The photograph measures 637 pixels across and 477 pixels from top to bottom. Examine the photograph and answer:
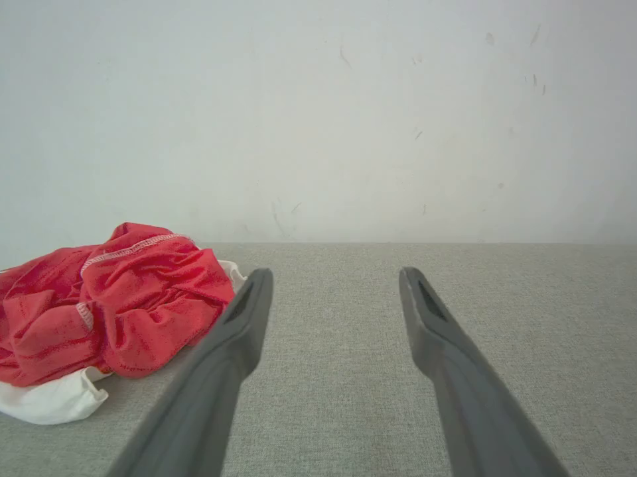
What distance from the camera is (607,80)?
43.7 centimetres

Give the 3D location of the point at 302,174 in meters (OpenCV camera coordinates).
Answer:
(-0.025, -0.105, 0.545)

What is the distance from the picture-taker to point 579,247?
42.2 cm

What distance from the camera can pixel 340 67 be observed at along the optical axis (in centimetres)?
46.3

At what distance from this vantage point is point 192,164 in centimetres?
55.0

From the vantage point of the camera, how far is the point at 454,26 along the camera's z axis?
426 millimetres

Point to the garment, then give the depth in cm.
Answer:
[85, 311], 23.4 cm

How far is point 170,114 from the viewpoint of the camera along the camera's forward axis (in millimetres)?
513

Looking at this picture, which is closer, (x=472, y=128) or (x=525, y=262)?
(x=525, y=262)

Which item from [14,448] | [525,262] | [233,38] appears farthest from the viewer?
[233,38]

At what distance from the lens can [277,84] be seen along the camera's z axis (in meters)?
0.48

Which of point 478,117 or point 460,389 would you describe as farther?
point 478,117

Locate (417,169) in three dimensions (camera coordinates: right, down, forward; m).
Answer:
(0.161, -0.113, 0.526)

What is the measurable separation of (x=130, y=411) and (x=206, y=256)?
143 mm

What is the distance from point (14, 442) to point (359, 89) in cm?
51.2

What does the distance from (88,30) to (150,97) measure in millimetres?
109

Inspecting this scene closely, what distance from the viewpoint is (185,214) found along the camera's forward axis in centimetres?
59.7

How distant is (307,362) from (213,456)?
0.20 m
